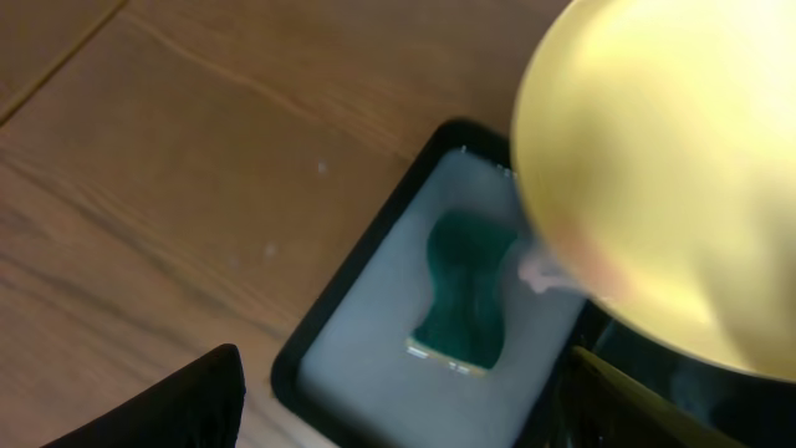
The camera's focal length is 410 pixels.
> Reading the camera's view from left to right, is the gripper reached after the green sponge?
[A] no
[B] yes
[A]
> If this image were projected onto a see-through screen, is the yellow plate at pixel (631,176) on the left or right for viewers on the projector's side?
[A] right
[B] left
[A]
